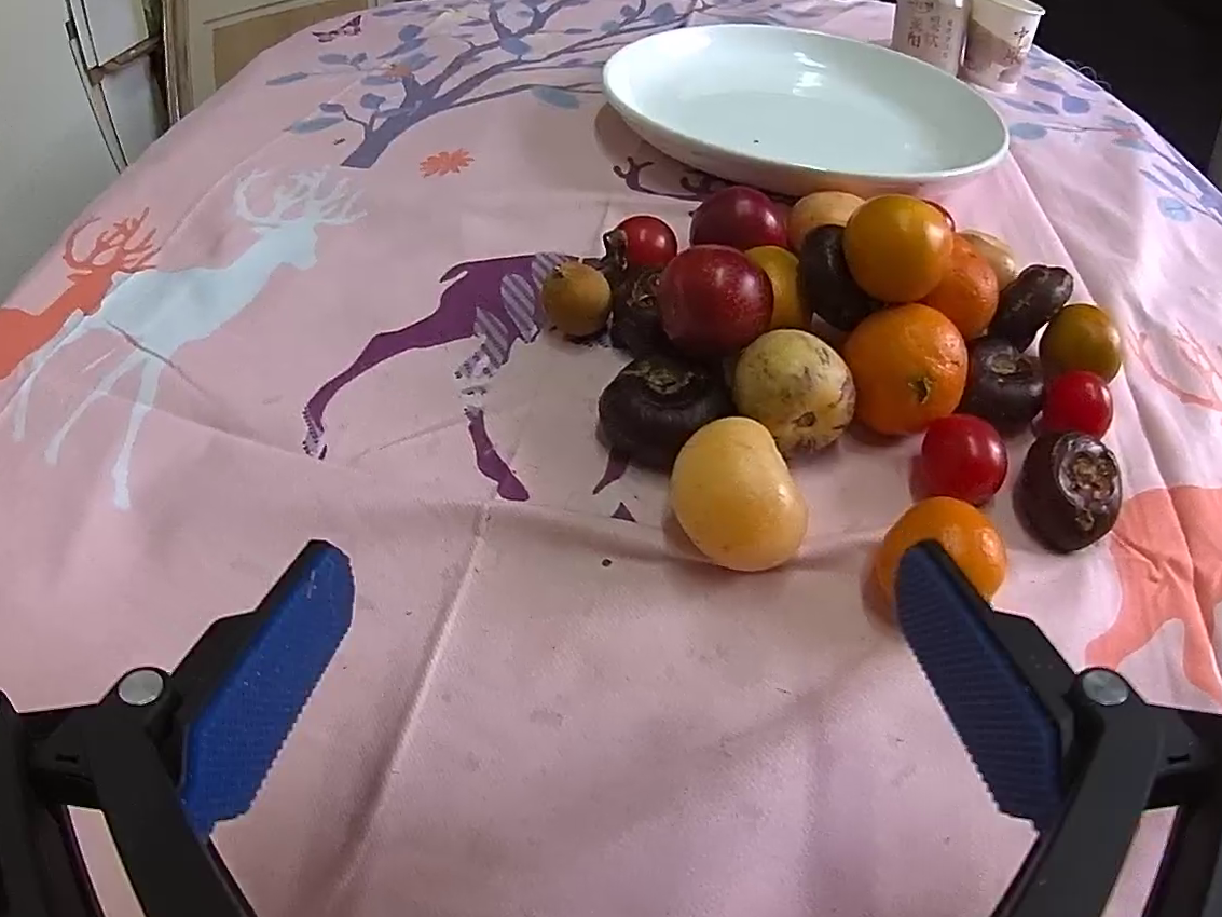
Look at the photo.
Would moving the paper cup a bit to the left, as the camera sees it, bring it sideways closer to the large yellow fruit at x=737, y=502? Yes
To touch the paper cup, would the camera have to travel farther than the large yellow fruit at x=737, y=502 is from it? Yes
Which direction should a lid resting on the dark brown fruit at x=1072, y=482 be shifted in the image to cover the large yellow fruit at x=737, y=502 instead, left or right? Left
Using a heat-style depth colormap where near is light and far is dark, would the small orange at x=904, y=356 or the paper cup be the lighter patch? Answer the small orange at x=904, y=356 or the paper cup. The small orange
